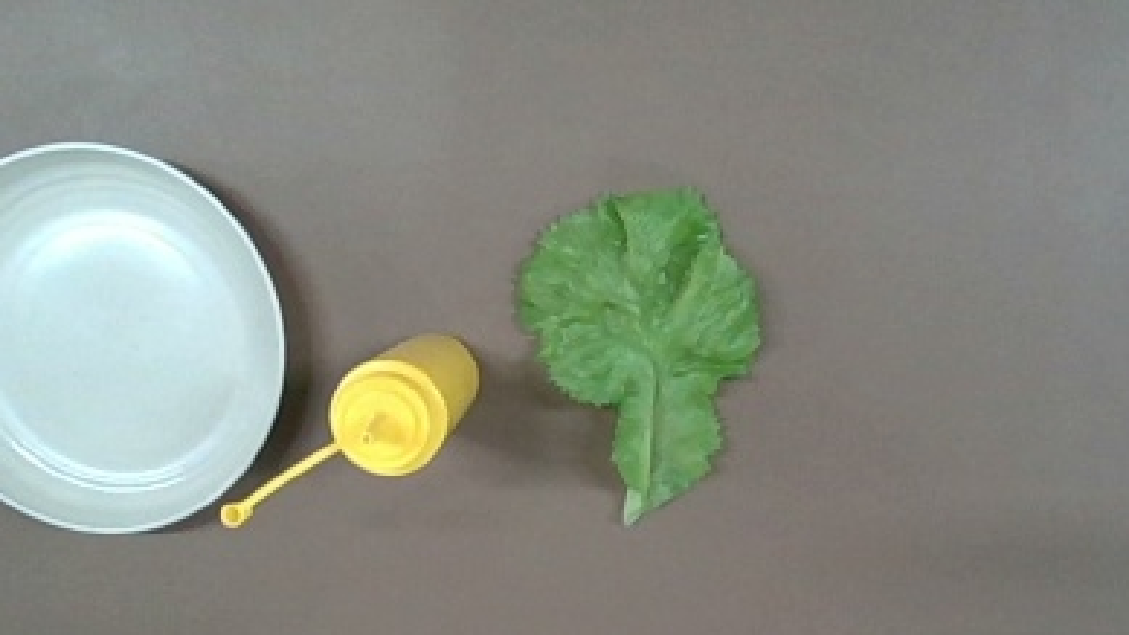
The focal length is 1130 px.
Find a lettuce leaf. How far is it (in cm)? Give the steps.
Position in the image: (634, 303)
Edge pixels: (588, 211), (716, 452)
Apparent span = sqrt((716 - 588)^2 + (452 - 211)^2) = 273 px
Physical span: about 13.8 cm
Depth = focal length * physical span / apparent span = 1130 * 13.8 / 273 = 57.1 cm
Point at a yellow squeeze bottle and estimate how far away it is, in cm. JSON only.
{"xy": [396, 407], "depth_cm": 43.7}
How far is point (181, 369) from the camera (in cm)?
58.5
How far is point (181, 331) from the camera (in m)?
0.58
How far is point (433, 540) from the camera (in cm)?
60.7
